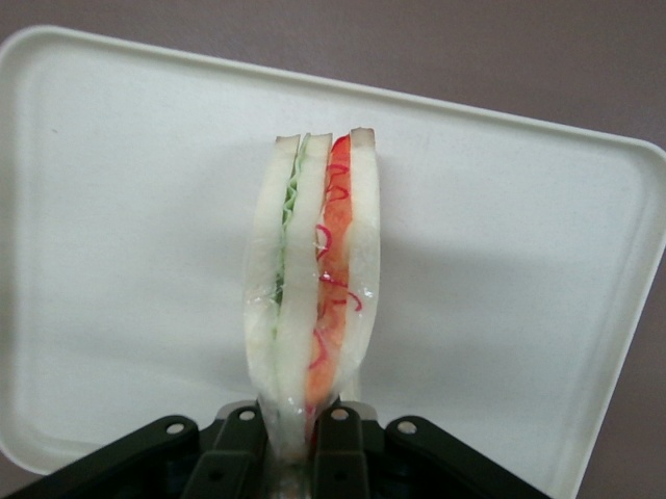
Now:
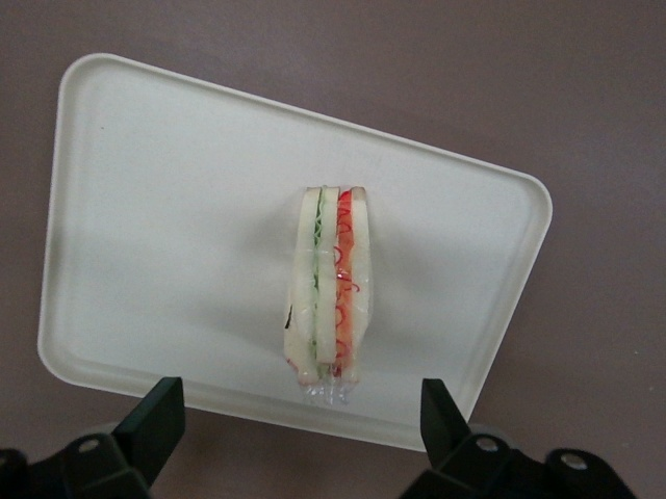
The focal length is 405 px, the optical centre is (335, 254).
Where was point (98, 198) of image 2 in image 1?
[57, 223]
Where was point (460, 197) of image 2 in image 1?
[542, 181]
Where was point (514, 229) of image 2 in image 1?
[622, 220]
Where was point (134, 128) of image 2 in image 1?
[97, 127]
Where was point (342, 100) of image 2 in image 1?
[370, 63]
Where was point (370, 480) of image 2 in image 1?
out of view
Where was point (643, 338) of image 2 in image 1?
out of view
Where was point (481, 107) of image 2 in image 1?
[563, 54]
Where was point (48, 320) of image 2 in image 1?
[5, 390]
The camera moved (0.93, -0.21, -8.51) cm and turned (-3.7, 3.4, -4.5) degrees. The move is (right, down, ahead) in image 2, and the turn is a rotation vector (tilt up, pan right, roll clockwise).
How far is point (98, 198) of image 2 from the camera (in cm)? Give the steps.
Match in image 1: (57, 223)
Lens distortion: small
Without the rotation = (57, 223) rotated by (3.7, -3.4, 4.5) degrees = (22, 171)
Parallax in x = 22 - 98 = -76 px
Pixels from centre = 22 - 335 = -313 px
Depth = (focal length * move right - pixels from centre * move ahead) / parallax = (405 * 0.93 - (-313) * (-8.51)) / (-76) = (376.65 - 2663.63) / (-76) = -2286.98 / (-76) = 30.1 cm
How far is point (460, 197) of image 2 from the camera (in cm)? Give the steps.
Match in image 1: (542, 181)
Lens distortion: small
Without the rotation = (542, 181) rotated by (3.7, -3.4, 4.5) degrees = (521, 172)
Parallax in x = 521 - 460 = 61 px
Pixels from centre = 521 - 335 = 186 px
Depth = (focal length * move right - pixels from centre * move ahead) / parallax = (405 * 0.93 - 186 * (-8.51)) / 61 = (376.65 - (-1582.86)) / 61 = 1959.51 / 61 = 32.1 cm
